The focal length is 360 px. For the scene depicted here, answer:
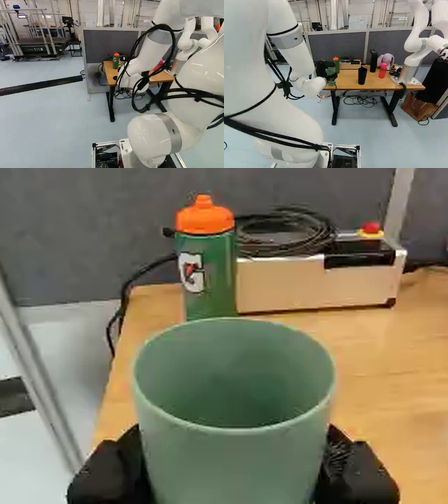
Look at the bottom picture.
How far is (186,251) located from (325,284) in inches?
10.74

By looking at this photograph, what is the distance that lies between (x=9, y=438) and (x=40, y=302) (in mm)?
806

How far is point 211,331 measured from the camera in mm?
161

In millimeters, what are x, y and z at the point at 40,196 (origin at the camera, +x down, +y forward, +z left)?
(-259, 699, 343)

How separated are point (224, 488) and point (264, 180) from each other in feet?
2.355

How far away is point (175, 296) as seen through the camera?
71.8 cm

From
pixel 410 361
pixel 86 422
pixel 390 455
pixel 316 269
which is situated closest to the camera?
pixel 390 455

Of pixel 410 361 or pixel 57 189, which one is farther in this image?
pixel 57 189

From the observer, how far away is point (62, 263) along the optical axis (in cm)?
76.6

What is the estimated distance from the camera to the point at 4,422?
140.7cm

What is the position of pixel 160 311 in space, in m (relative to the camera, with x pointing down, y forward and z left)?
(-0.043, 0.670, 0.117)

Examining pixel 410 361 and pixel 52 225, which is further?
pixel 52 225

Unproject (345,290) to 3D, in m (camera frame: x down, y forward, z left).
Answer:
(-0.077, 0.617, -0.212)

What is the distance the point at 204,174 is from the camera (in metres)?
0.712

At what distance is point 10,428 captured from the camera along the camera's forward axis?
4.520 ft

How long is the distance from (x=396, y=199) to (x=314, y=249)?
1.009 ft

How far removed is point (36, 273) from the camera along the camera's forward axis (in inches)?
30.27

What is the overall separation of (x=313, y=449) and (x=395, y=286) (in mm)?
582

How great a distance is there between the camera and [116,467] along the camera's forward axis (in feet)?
0.447

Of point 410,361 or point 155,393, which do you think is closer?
point 155,393

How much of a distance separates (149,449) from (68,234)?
0.724 m

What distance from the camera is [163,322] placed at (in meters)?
0.641

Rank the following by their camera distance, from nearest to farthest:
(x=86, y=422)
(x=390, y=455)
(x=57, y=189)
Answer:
(x=390, y=455)
(x=57, y=189)
(x=86, y=422)
